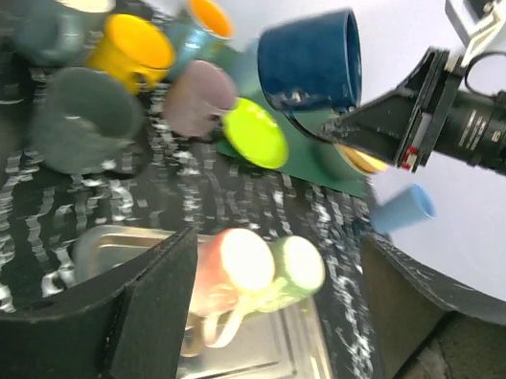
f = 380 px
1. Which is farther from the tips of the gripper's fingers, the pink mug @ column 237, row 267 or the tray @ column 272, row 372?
the tray
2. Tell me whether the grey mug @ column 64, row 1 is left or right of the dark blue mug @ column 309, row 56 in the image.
left
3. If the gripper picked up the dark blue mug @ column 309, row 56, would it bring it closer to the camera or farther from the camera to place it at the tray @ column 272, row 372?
farther
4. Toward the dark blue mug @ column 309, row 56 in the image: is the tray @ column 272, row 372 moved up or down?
up
